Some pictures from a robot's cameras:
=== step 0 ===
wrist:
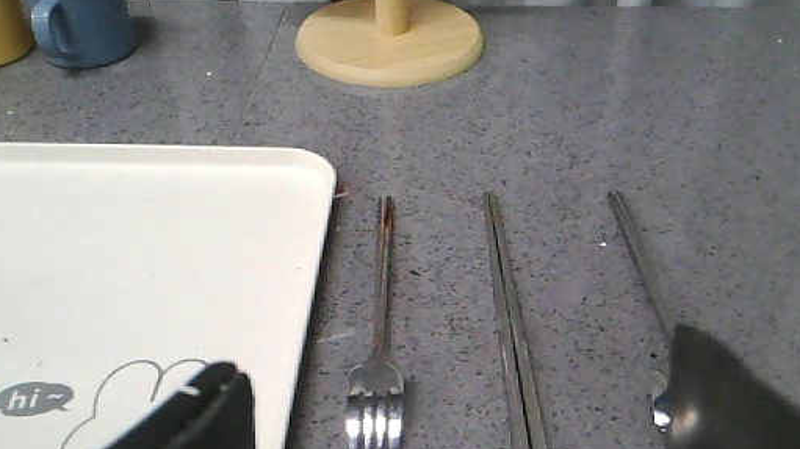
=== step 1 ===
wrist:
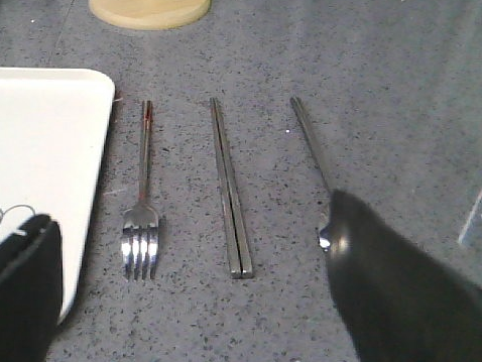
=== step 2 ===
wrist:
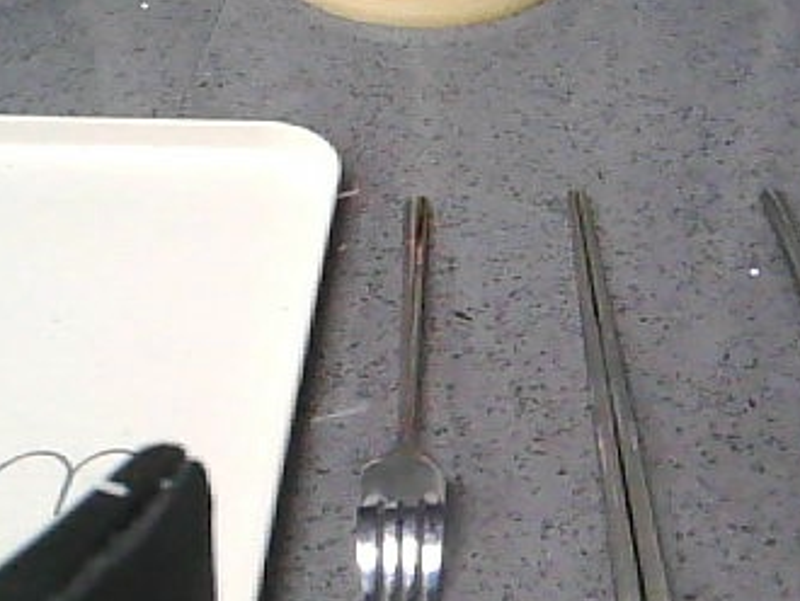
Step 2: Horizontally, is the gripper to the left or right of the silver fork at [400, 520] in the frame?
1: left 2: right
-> 2
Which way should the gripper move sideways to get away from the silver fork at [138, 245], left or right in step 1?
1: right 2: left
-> 1
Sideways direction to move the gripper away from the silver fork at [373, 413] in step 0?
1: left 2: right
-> 2
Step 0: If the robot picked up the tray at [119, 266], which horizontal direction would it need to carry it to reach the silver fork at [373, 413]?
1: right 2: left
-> 1
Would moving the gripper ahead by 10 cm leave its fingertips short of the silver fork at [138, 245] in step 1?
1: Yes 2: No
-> 1
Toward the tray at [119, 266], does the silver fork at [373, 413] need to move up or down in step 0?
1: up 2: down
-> 1
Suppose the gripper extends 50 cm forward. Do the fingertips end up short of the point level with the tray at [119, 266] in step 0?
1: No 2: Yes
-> 1
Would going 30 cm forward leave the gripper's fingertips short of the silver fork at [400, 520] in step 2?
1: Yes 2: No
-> 2
